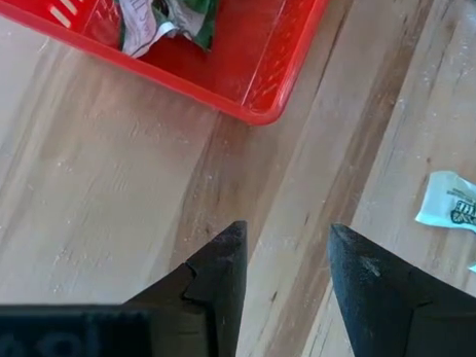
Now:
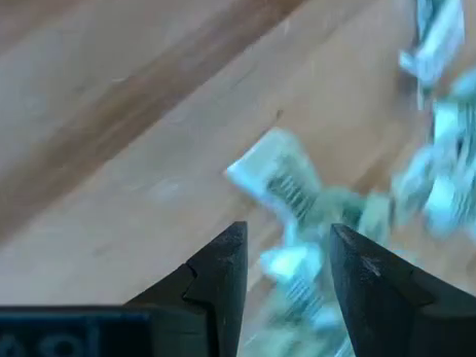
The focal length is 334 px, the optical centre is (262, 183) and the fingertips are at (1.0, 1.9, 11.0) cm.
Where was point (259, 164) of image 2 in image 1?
[436, 204]
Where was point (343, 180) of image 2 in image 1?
out of view
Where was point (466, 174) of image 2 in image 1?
out of view
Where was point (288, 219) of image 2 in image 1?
out of view
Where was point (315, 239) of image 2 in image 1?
out of view
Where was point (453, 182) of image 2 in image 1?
out of view
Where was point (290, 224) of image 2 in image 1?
out of view
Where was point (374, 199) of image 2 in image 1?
out of view
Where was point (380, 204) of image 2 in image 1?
out of view
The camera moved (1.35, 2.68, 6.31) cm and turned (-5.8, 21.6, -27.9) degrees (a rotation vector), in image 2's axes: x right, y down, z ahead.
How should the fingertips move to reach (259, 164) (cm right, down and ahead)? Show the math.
In image 1: (436, 204)
Lens distortion: small
Without the rotation = (436, 204) rotated by (5.8, -21.6, 27.9) degrees = (282, 213)
Disparity in y = 213 - 164 = 49 px
Pixels from centre = 213 - 183 = 30 px
Depth = (focal length × move down - pixels from centre × move ahead) / disparity = (334 × 2.68 - 30 × 6.31) / 49 = (895.12 - 189.3) / 49 = 705.82 / 49 = 14.4 cm
Right of the camera = (x - centre x) × depth / focal length = (259 - 262) × 14.4 / 334 = -0.1 cm
Down from the camera = (y - centre y) × depth / focal length = (164 - 183) × 14.4 / 334 = -0.8 cm
Offset = (right, down, depth) - fingertips = (-0.1, -0.8, 14.4) - (1.0, 1.9, 11.0) = (-1.1, -2.7, 3.4) cm
Would closing now pinch that exact spot? no
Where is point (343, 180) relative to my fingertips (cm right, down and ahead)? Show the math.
In image 1: out of view, so can't triangulate
Depth by eye ≈ 17.5 cm
Right of the camera = (x - centre x) × depth / focal length = (343 - 262) × 17.5 / 334 = 4.2 cm
Down from the camera = (y - centre y) × depth / focal length = (180 - 183) × 17.5 / 334 = -0.2 cm
Offset = (right, down, depth) - fingertips = (4.2, -0.2, 17.5) - (1.0, 1.9, 11.0) = (3.2, -2.1, 6.5) cm
Would closing now pinch that exact spot? no
